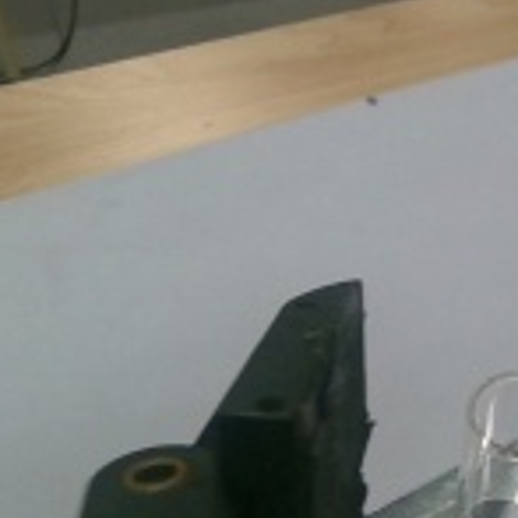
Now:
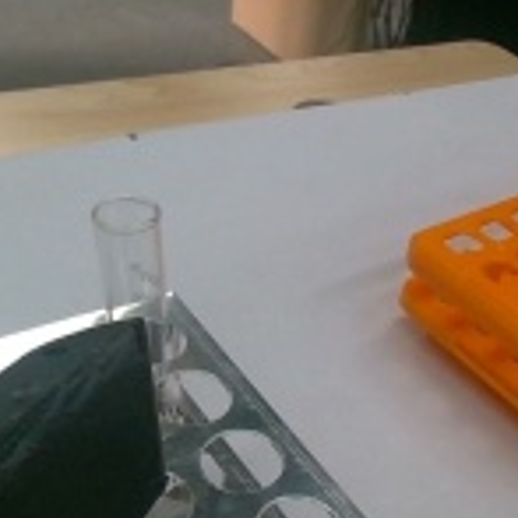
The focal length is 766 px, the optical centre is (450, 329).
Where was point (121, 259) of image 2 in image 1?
[504, 481]
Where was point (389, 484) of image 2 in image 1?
out of view
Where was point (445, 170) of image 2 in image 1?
out of view
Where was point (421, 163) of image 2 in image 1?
out of view
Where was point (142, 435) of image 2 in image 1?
on the gripper
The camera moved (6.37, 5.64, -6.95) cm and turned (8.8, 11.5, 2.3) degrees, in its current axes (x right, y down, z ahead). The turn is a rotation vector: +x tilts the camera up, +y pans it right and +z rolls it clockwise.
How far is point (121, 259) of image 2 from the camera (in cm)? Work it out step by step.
Match in image 1: (504, 481)
Lens distortion: small
Without the rotation = (504, 481) rotated by (-8.8, -11.5, -2.3) degrees = (357, 610)
Parallax in y = 610 - 259 = 351 px
Pixels from centre = 610 - 329 = 281 px
Depth = (focal length * move down - pixels from centre * move ahead) / parallax = (766 * 5.64 - 281 * (-6.95)) / 351 = (4320.24 - (-1952.95)) / 351 = 6273.19 / 351 = 17.9 cm
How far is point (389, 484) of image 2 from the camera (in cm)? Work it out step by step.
Match in image 1: out of view, so can't triangulate
Depth ~ 27.5 cm
